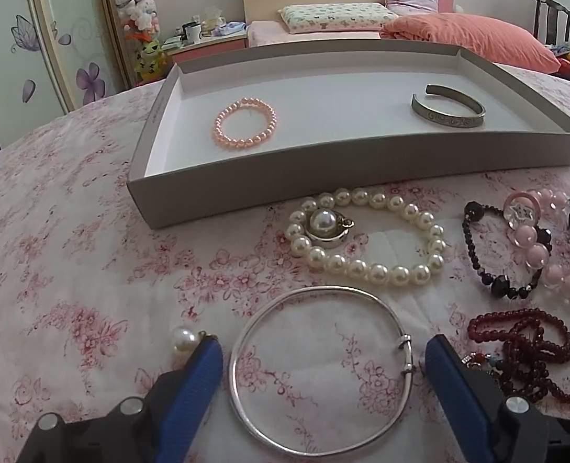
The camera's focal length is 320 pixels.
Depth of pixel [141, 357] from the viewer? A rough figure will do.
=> Approximately 12 centimeters.
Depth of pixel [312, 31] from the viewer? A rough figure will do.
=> Approximately 150 centimeters.
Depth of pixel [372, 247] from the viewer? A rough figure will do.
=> Approximately 15 centimeters.
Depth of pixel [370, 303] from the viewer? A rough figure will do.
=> Approximately 13 centimeters.
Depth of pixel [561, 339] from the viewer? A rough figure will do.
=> Approximately 10 centimeters.
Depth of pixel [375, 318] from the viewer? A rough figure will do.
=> Approximately 12 centimeters.
